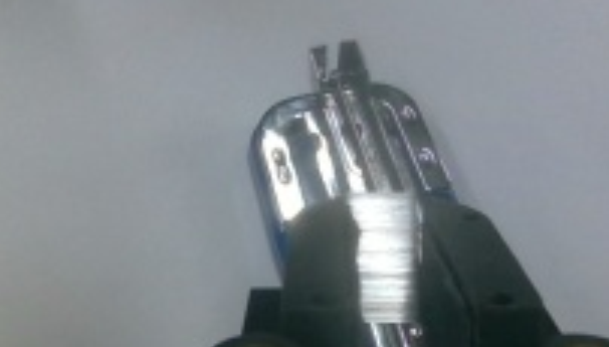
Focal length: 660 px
Say which is nearer to the lens: pixel (517, 16) or pixel (140, 200). Tell me briefly. Answer: Pixel (140, 200), it seems.
Tell me how far into the scene the stapler at (342, 149) sits, measured from the camera. A rough figure will do. Tell me briefly. Answer: Somewhere near 7 inches.
depth of pixel (336, 324)
A rough figure will do. Tell me briefly. Answer: About 3 inches.
